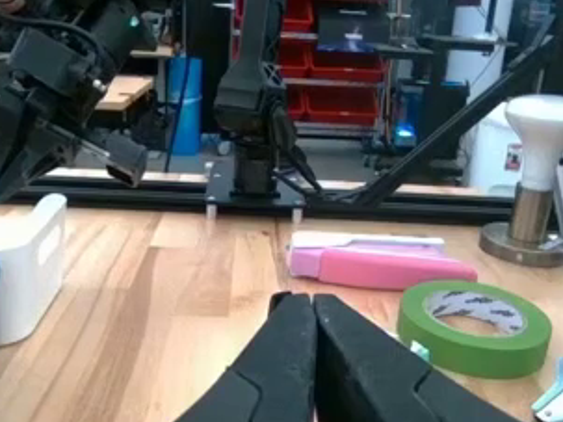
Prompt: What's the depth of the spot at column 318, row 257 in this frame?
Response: 58.1 cm.

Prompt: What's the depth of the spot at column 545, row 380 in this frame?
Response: 45.0 cm.

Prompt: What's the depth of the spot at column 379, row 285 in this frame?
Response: 58.1 cm.

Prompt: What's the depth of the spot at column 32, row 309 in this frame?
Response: 45.2 cm.

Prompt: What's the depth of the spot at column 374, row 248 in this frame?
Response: 59.4 cm.

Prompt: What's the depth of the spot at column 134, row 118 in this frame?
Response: 227.8 cm.

